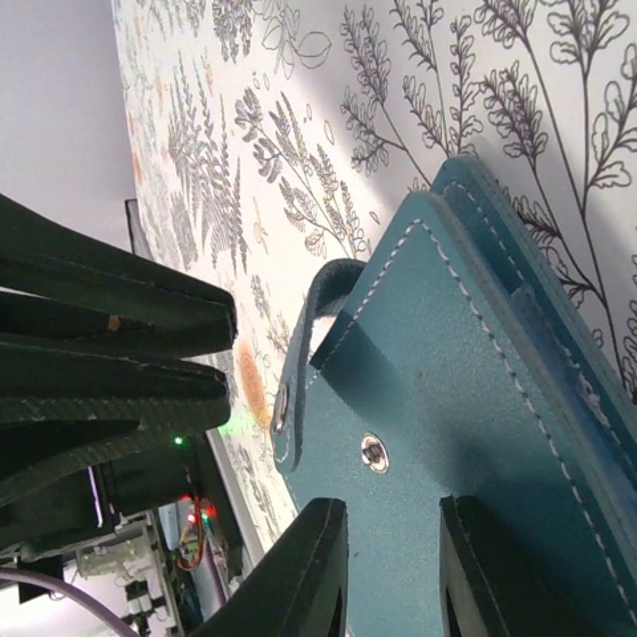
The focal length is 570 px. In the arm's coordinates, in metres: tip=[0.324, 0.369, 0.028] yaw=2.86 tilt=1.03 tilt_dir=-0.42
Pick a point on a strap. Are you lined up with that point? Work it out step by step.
Strap: pixel (336, 279)
Where the gripper would land if it went straight down: (435, 513)
Gap right in the picture ≈ -0.039 m
Gap up in the picture ≈ 0.034 m
Picture right, in the arm's axes = (cos(yaw), sin(yaw)) = (cos(2.86), sin(2.86)) = (-0.961, 0.278)
Picture up, in the arm's axes = (-sin(yaw), cos(yaw)) = (-0.278, -0.961)
Move = gap right × picture right + gap up × picture up = -0.039 × (-0.961, 0.278) + 0.034 × (-0.278, -0.961) = (0.028, -0.044) m
New position = tip + move = (0.324, 0.369) + (0.028, -0.044) = (0.352, 0.325) m
Length of the move = √(0.028² + (-0.044)²) = 0.052 m
Lined up (within 0.02 m)? 0.052 ≥ 0.02, so no
